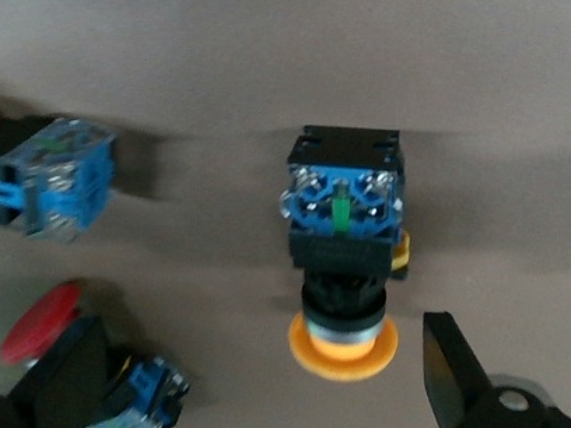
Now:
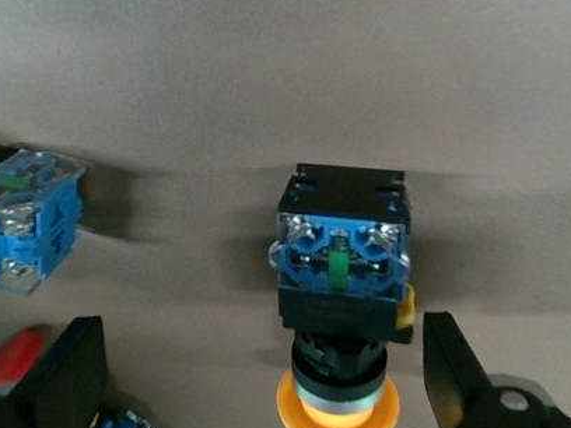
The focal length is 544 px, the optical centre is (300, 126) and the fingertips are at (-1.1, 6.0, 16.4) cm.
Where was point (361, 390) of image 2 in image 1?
[363, 323]
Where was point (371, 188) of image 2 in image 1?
[369, 143]
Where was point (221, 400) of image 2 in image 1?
[239, 344]
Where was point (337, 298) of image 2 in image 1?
[340, 240]
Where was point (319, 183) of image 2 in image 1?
[323, 141]
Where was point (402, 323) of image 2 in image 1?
[397, 263]
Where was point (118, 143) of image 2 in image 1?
[144, 111]
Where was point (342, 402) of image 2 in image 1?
[346, 332]
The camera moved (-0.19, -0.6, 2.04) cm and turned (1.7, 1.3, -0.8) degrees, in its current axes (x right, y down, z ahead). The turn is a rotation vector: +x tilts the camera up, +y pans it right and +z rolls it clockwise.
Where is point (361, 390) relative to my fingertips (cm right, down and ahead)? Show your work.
Match in image 1: (363, 323)
Lens distortion: small
With the camera's turn undone = (363, 323) rotated by (-1.7, -1.3, 0.8) degrees = (348, 342)
Shift in y = 342 - 390 = -48 px
Pixels from centre = 342 - 126 = 216 px
Depth = (focal length × move down - pixels from centre × move ahead) / shift = (544 × (-0.6) - 216 × 2.04) / (-48) = (-326.4 - 440.64) / (-48) = -767.04 / (-48) = 16.0 cm
Right of the camera = (x - centre x) × depth / focal length = (361 - 300) × 16.0 / 544 = 1.8 cm
Down from the camera = (y - centre y) × depth / focal length = (390 - 126) × 16.0 / 544 = 7.8 cm
From the fingertips = (right, down, depth) - fingertips = (1.8, 7.8, 16.0) - (-1.1, 6.0, 16.4) = (2.9, 1.8, -0.4) cm
If I closed now, would that point be between the fingertips? no
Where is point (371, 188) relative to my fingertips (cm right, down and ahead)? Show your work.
Match in image 1: (369, 143)
Lens distortion: small
With the camera's turn undone = (369, 143) rotated by (-1.7, -1.3, 0.8) degrees = (356, 160)
Shift in y = 160 - 188 = -28 px
Pixels from centre = 160 - 126 = 34 px
Depth = (focal length × move down - pixels from centre × move ahead) / shift = (544 × (-0.6) - 34 × 2.04) / (-28) = (-326.4 - 69.36) / (-28) = -395.76 / (-28) = 14.1 cm
Right of the camera = (x - centre x) × depth / focal length = (371 - 300) × 14.1 / 544 = 1.8 cm
Down from the camera = (y - centre y) × depth / focal length = (188 - 126) × 14.1 / 544 = 1.6 cm
From the fingertips = (right, down, depth) - fingertips = (1.8, 1.6, 14.1) - (-1.1, 6.0, 16.4) = (2.9, -4.4, -2.3) cm
If I closed now, would that point be between the fingertips? no
